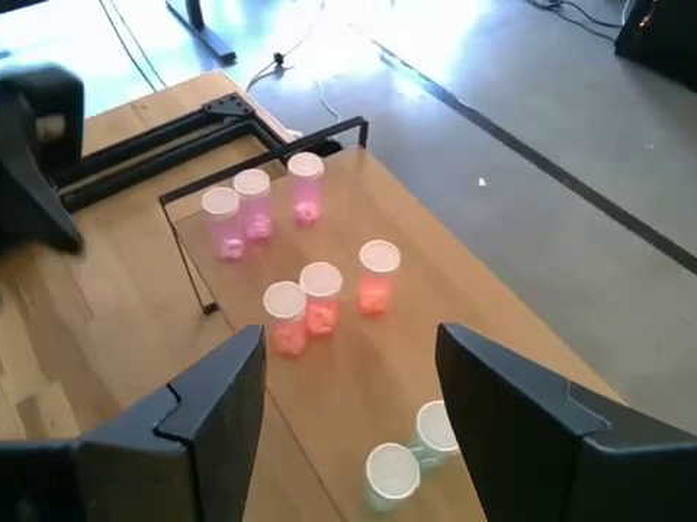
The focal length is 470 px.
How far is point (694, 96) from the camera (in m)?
2.12
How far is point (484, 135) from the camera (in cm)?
195.8
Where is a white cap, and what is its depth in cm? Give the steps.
Position in the image: (320, 277)
Opposite edges: (299, 279), (341, 279)
Size in pixels = 341 - 299 = 42 px
True size ≈ 2.6 cm
Depth = focal length × true size / size in pixels = 470 × 2.6 / 42 = 29.1 cm
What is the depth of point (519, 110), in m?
2.06
